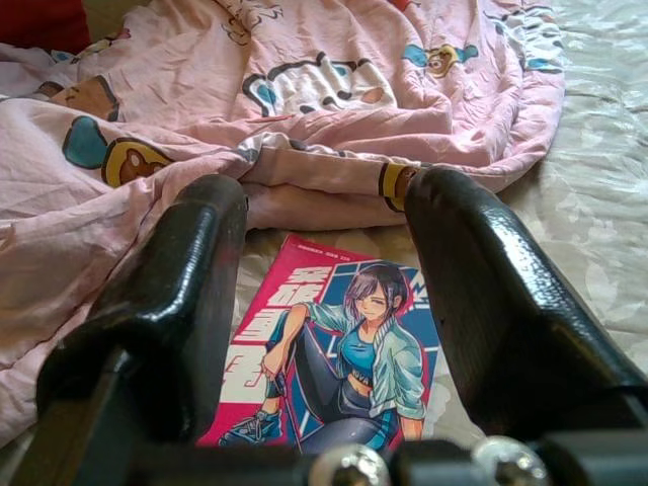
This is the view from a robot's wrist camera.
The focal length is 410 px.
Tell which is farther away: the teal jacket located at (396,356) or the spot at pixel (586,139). the spot at pixel (586,139)
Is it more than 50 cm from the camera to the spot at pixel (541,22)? yes
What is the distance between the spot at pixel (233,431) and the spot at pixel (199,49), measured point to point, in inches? 20.8 in
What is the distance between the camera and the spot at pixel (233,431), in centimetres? 26.5 cm
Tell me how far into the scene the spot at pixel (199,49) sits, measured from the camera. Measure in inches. 23.2 in
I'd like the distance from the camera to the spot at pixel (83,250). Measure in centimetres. 29.8 cm
